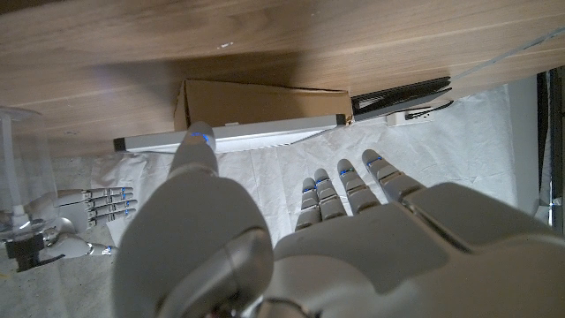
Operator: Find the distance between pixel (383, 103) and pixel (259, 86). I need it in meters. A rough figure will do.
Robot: 0.28 meters
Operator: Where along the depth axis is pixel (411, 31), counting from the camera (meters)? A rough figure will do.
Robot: 0.19 meters
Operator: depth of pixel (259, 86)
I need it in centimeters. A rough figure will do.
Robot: 27 centimeters
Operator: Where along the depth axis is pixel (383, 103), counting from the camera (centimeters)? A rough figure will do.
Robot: 41 centimeters
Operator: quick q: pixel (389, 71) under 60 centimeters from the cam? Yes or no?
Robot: Yes
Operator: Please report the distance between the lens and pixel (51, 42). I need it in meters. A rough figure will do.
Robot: 0.14 meters
